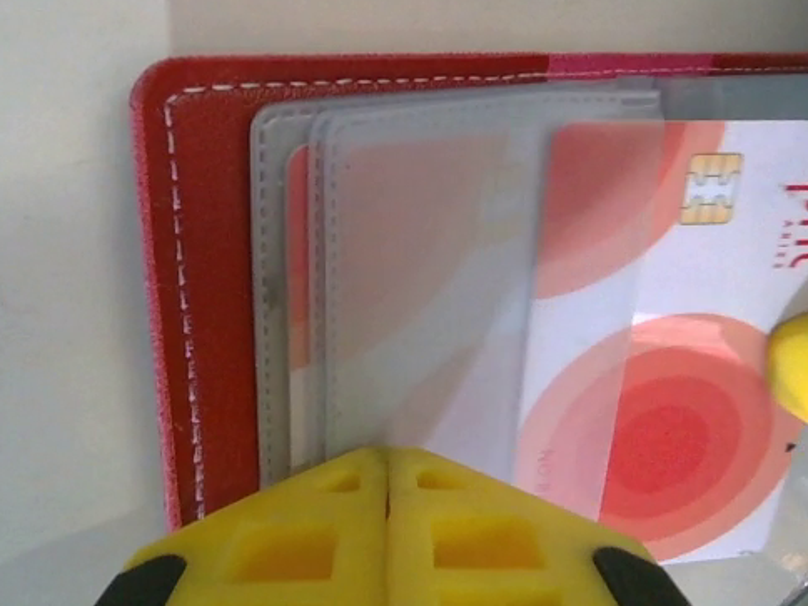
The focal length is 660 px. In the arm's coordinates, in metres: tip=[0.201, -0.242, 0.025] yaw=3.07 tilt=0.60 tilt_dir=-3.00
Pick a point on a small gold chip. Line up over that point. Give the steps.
Small gold chip: pixel (710, 191)
Spot straight below the gripper: (353, 446)
Offset right in the image ≈ 0.052 m
Offset up in the image ≈ 0.037 m
Image right, in the arm's axes = (cos(yaw), sin(yaw)) = (cos(3.07), sin(3.07)) = (-0.997, 0.072)
Image up, in the arm's axes = (-sin(yaw), cos(yaw)) = (-0.072, -0.997)
Move = offset right × image right + offset up × image up = 0.052 × (-0.997, 0.072) + 0.037 × (-0.072, -0.997) = (-0.055, -0.033) m
Goal = tip + move = (0.201, -0.242) + (-0.055, -0.033) = (0.146, -0.275) m
Distance to move = √((-0.055)² + (-0.033)²) = 0.064 m
Lined up already (within 0.02 m)? 0.064 ≥ 0.02, so no
